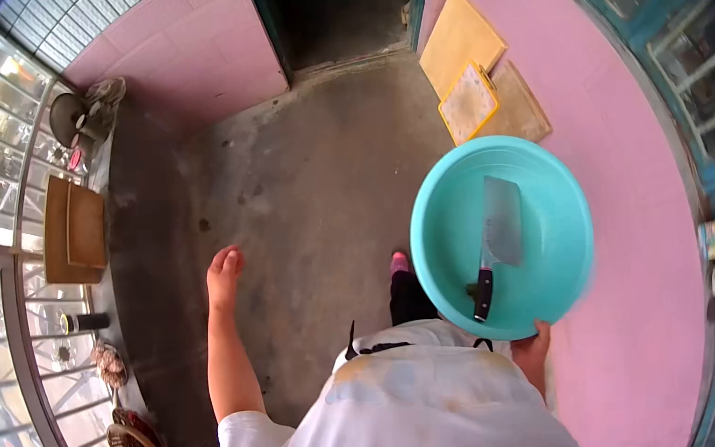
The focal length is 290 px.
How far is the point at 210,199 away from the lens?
1536mm

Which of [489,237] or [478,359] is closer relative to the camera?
[478,359]

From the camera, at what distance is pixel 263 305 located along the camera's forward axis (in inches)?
54.14

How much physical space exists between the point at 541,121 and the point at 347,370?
106.3cm

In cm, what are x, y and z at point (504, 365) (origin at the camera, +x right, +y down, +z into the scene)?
(17.6, 16.7, 27.8)

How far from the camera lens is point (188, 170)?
1541mm

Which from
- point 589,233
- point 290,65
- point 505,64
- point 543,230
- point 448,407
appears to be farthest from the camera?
point 290,65

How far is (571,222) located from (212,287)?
2.368ft

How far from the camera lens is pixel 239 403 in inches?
13.31

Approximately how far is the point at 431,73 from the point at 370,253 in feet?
3.617

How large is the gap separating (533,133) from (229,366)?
3.926ft

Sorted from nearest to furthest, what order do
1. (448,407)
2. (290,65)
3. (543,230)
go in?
(448,407), (543,230), (290,65)

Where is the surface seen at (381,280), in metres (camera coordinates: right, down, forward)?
(0.113, 0.267, 1.320)

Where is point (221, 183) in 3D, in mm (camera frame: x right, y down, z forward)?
(-806, -248, 1552)

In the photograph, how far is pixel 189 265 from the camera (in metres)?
1.336

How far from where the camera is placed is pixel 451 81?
1.358 meters

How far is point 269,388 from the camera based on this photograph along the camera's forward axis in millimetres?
1280

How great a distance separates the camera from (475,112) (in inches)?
47.82

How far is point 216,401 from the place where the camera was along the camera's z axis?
340 mm

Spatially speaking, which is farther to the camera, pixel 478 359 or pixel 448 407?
pixel 478 359

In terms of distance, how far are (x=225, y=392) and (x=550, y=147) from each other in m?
2.183

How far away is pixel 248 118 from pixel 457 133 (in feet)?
4.011

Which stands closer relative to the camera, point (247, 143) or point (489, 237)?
point (489, 237)
